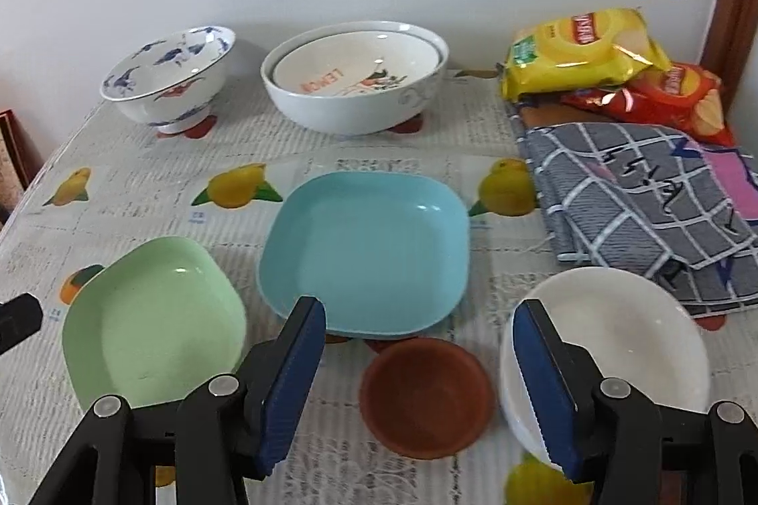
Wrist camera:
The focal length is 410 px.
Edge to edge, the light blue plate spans fifteen centimetres.
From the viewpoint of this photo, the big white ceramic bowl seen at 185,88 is thirty-seven centimetres away.
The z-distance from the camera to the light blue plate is thirty-one centimetres.
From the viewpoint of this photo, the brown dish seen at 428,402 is twenty-one centimetres away.
